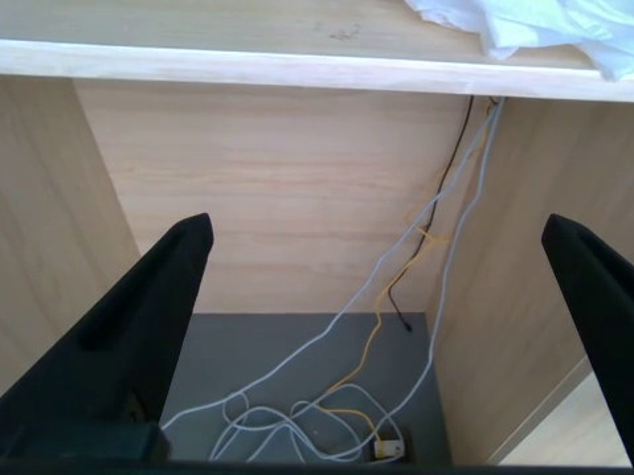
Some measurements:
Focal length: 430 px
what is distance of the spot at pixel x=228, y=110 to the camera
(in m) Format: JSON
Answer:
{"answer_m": 0.776}
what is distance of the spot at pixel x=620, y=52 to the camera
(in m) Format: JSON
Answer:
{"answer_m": 0.236}
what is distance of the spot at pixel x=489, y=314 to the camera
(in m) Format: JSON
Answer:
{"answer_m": 0.784}
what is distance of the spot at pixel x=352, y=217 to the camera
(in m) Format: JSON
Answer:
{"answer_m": 0.958}
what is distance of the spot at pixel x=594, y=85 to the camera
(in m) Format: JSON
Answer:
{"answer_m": 0.250}
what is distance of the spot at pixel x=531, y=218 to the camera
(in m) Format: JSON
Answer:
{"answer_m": 0.642}
